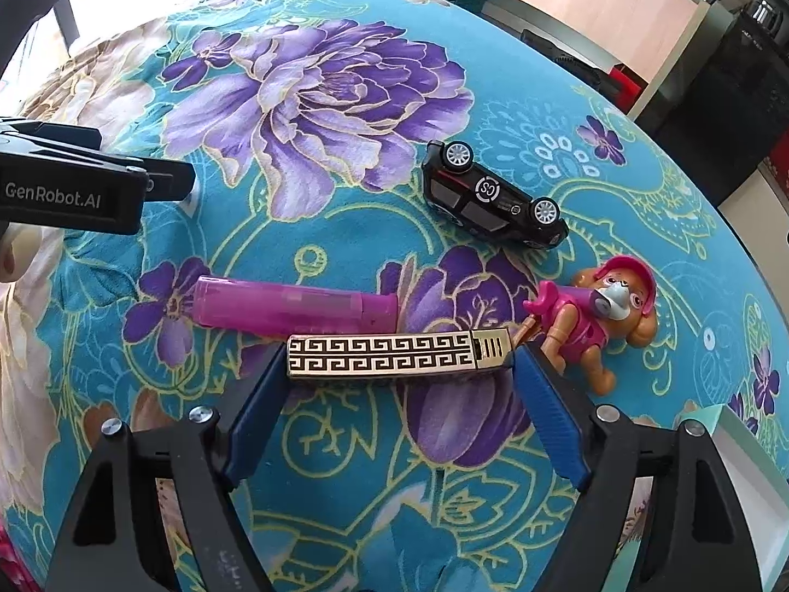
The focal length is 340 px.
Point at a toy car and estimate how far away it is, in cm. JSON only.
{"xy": [461, 188], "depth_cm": 13.6}
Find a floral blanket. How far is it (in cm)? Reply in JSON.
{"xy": [303, 92], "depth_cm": 18.7}
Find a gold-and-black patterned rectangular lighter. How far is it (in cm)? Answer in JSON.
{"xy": [449, 351], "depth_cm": 11.3}
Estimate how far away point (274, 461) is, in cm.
9.9
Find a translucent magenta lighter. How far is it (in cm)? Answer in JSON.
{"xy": [267, 309], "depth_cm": 11.6}
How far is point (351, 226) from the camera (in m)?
0.15
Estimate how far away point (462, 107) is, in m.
0.20
